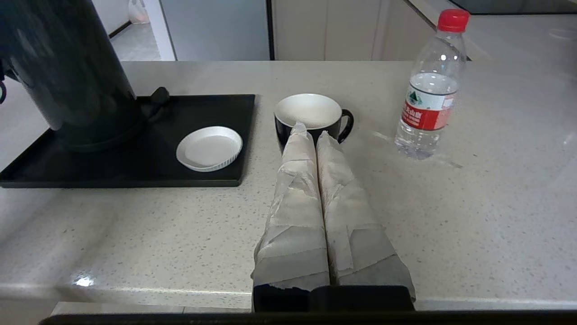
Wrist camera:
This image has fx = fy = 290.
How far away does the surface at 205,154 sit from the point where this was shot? ~45.6 centimetres
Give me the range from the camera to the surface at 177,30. ~185.4 centimetres
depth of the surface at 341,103 ~56.0 centimetres
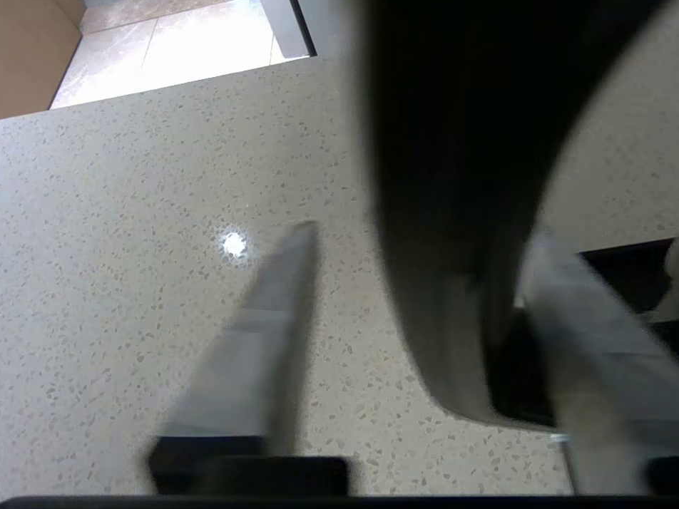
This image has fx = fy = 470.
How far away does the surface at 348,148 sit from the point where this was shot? ~33.3 centimetres
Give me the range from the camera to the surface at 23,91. ~204.9 centimetres
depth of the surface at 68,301 ~33.0 centimetres
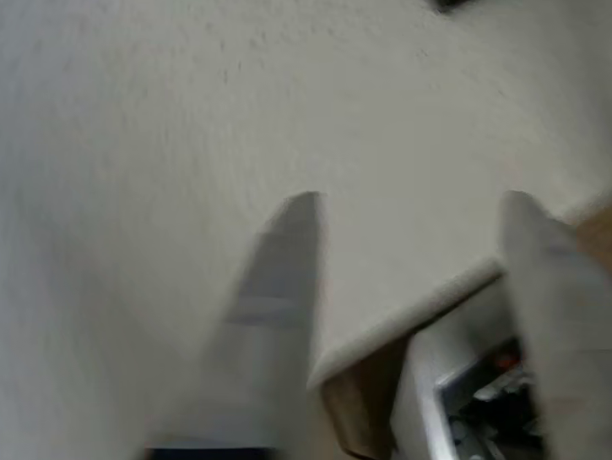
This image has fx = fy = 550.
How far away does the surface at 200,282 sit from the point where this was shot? ~29.3 centimetres
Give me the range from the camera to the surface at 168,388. ~28.9 centimetres
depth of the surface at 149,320 ~29.0 centimetres
